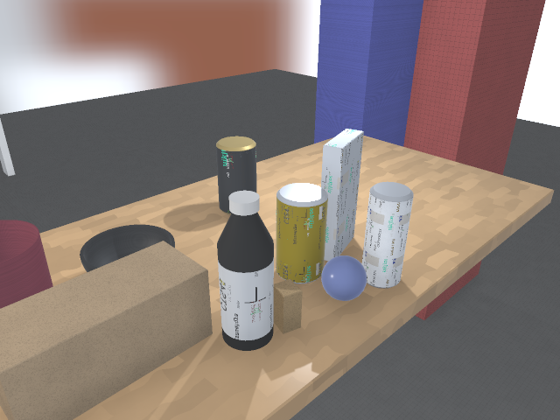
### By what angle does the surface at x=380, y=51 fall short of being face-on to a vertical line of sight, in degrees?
90

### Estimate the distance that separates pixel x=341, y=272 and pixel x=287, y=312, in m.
0.086

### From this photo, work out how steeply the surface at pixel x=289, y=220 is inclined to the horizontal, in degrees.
90

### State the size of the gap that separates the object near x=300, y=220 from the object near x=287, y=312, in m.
0.060

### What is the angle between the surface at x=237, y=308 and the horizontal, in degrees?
90

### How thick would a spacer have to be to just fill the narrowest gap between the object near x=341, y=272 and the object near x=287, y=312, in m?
0.050

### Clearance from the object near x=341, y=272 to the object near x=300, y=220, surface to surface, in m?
0.015

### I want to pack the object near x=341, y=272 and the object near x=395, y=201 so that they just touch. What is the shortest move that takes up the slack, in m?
0.014

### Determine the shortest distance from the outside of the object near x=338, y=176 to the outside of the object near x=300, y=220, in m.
0.010

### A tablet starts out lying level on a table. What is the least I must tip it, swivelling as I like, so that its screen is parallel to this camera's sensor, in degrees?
63

